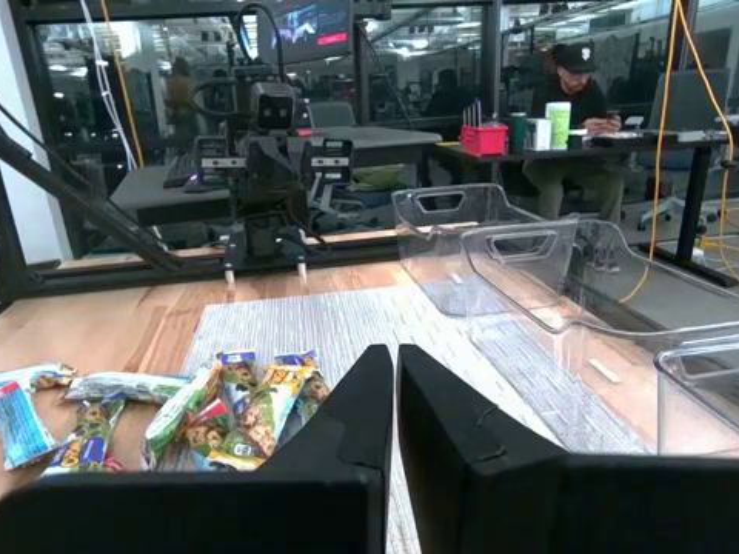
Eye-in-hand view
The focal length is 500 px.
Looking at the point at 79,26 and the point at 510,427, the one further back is the point at 79,26.
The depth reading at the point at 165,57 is 3.3 m.
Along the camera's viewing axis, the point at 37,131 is 3.2 m out.
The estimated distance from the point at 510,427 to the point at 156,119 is 3.8 m.
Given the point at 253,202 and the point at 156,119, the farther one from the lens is the point at 156,119.
